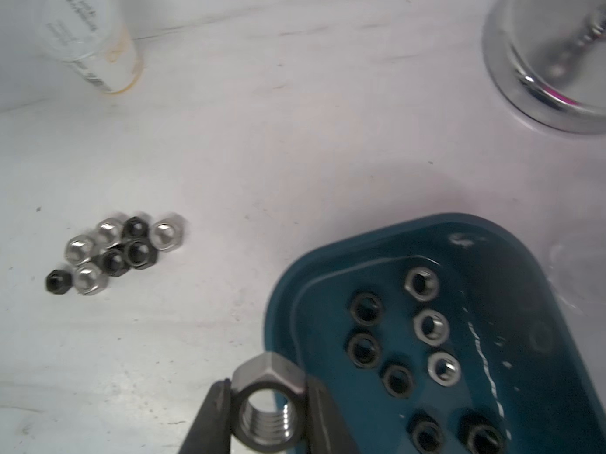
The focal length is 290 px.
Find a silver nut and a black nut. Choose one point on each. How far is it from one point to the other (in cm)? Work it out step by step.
Silver nut: pixel (269, 432), depth ~ 8.8 cm
Black nut: pixel (137, 252), depth ~ 25.0 cm
Gap across the image ~ 12.0 cm
Depth gap = 25.0 - 8.8 = 16.2 cm
Straight-line distance = sqrt(gap across the image**2 + depth gap**2) = sqrt(12.0**2 + 16.2**2) = 20.2 cm
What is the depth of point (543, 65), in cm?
24.9
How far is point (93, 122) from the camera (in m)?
0.278
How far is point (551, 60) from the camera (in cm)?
24.9
